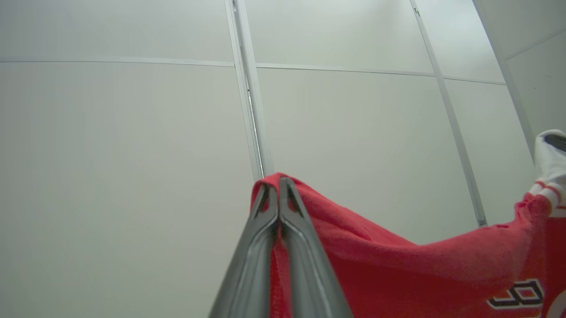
**depth from camera for the surface at (113,284)
Tell me briefly.**
20.4 inches or so.

**Please estimate how far the surface at (46,225) lies from the surface at (419,126). Tell me briefly.**
Estimated: 54.4 inches.

**Please report the distance between the lens and the surface at (442,82). Tell me briefly.**
Depth: 43.0 inches.

**When you look at this picture and think about how far things are from the camera, which would you say is nearer, the surface at (43,168) or the surface at (388,208)? Answer in a sentence.**
That's the surface at (43,168).

